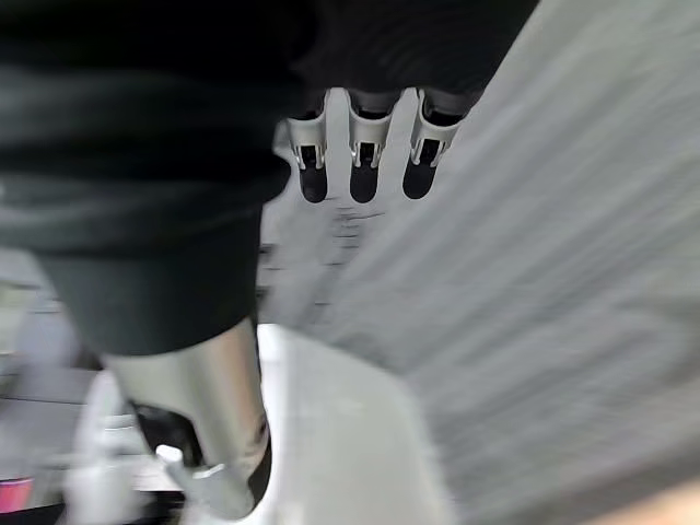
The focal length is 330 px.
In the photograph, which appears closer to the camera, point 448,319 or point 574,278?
point 574,278

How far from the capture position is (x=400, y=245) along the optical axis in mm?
881

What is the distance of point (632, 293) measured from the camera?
0.542m

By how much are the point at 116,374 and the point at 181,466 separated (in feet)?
0.082

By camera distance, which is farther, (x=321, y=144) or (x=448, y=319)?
(x=448, y=319)

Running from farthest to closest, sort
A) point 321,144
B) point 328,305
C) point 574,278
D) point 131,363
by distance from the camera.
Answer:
point 328,305 > point 574,278 > point 321,144 > point 131,363

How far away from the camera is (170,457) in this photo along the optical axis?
71 millimetres

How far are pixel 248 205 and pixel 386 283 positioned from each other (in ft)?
2.851

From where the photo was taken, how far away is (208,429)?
0.070 meters

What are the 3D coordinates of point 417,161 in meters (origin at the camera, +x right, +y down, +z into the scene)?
(0.036, -0.054, 0.155)

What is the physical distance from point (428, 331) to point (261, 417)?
78.5 centimetres

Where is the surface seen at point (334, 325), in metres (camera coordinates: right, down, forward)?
(-0.023, 0.162, 1.070)

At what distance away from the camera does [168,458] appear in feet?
0.234

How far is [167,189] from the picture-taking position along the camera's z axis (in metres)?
0.050

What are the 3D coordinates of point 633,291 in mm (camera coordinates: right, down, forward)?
(482, 27, 541)

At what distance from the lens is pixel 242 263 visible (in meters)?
0.064

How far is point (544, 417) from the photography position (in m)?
0.629

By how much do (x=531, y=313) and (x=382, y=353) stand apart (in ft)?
1.329

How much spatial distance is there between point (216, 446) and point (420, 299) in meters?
0.800

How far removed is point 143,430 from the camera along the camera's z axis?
7.0 centimetres

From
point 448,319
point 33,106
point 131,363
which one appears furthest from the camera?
point 448,319

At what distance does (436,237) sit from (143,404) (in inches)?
31.30

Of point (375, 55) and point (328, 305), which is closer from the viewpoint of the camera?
point (375, 55)
